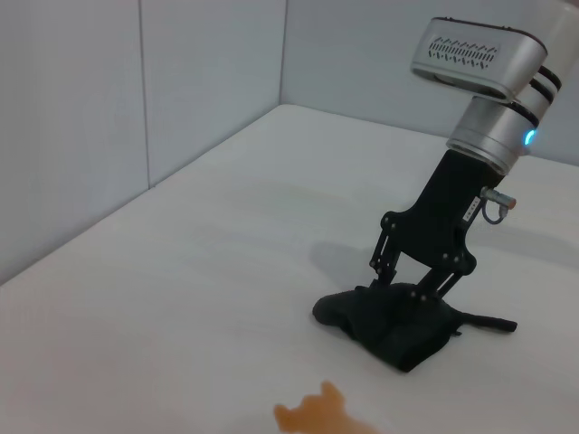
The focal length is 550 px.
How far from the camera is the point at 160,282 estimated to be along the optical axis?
0.52 metres

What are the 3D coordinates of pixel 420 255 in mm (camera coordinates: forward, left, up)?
(449, -111, -29)

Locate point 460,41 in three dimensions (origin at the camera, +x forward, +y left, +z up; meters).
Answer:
(0.383, -0.121, 0.123)

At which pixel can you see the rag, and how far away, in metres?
(398,328), 0.462 metres

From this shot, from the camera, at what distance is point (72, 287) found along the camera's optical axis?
1.645 feet

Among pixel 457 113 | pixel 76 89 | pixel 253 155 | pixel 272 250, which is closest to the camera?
pixel 76 89

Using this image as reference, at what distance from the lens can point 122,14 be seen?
21.20 inches

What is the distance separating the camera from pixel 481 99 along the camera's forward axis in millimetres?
419

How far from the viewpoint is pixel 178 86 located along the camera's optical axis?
0.66 metres

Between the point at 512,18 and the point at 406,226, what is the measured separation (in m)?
0.49

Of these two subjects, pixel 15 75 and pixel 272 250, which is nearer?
pixel 15 75

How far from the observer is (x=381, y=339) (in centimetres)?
45.6

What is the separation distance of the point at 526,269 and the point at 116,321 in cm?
42.1

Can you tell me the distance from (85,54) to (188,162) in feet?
0.82

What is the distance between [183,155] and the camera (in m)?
0.72

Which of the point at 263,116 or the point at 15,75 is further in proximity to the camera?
the point at 263,116

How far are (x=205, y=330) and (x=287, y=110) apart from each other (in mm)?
564

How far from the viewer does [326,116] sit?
37.28 inches
